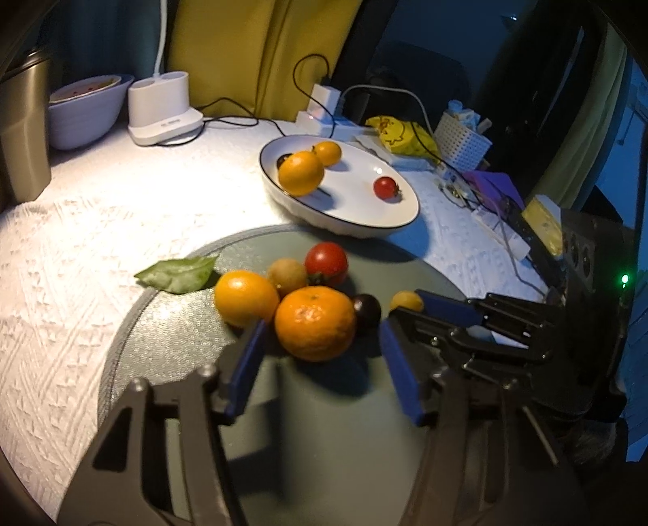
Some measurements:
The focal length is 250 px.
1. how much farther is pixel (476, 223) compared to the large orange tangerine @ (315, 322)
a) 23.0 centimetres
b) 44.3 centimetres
a) 23.0 centimetres
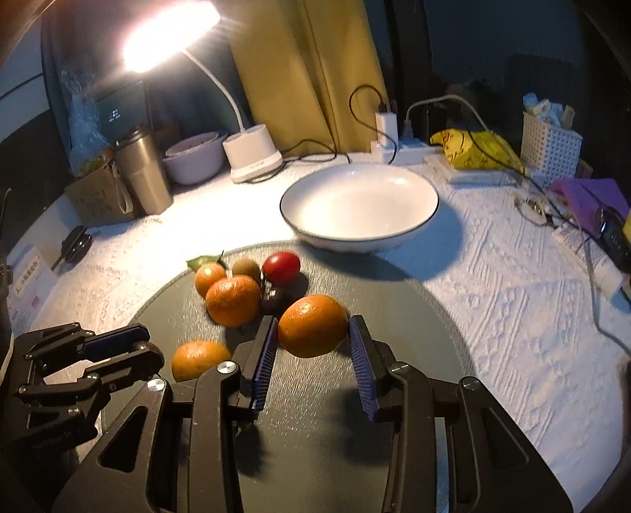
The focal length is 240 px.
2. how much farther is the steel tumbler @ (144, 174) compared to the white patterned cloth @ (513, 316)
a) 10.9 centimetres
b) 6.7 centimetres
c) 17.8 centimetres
c) 17.8 centimetres
